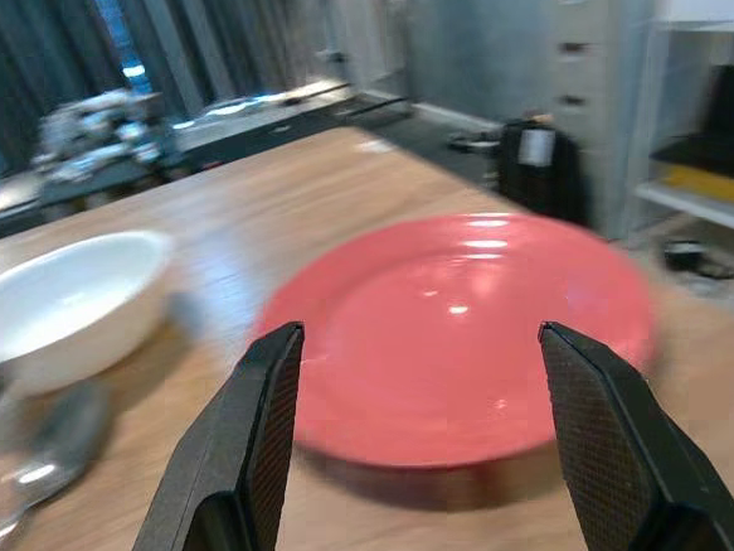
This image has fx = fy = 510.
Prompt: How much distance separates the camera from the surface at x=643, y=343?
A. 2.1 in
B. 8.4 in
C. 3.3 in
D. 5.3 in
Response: B

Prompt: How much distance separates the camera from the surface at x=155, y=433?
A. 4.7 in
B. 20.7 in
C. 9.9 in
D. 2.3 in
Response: C

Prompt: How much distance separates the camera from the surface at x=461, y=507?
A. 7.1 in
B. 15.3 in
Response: A

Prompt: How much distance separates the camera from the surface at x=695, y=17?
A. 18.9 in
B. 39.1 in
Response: B

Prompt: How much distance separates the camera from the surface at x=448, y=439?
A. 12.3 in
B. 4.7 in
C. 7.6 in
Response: C

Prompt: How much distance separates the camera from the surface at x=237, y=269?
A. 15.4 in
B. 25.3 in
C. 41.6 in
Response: A

